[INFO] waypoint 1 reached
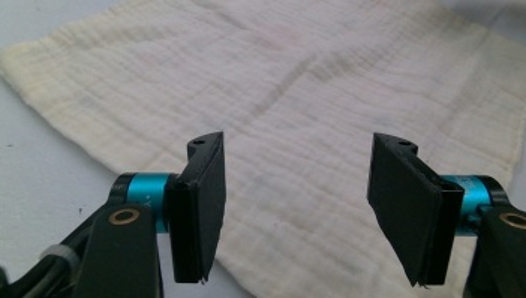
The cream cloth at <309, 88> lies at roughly 218 mm from the camera.
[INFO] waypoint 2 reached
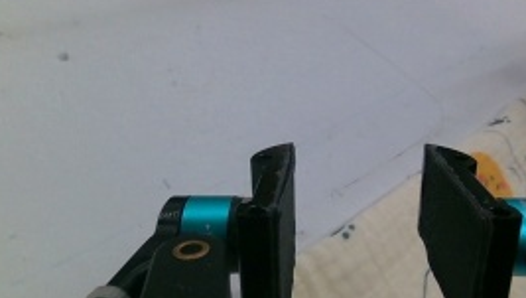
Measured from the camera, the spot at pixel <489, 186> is 236 mm away.
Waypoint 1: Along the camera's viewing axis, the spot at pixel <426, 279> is 74 mm out.
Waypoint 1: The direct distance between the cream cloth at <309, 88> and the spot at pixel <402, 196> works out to 145 mm.
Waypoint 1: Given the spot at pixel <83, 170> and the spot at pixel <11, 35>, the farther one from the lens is the spot at pixel <11, 35>.
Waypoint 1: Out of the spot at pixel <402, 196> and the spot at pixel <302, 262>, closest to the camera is the spot at pixel <402, 196>.
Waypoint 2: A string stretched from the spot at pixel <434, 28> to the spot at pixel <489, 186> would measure 190 mm.
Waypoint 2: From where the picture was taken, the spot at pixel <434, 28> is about 372 mm away.
